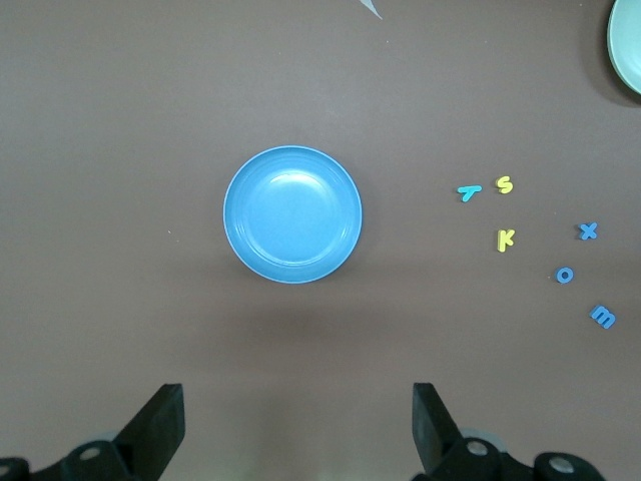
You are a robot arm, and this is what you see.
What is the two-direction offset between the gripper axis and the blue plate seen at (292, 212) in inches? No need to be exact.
1 inch to the left and 3 inches up
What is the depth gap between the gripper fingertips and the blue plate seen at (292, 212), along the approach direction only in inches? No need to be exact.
Around 16 inches
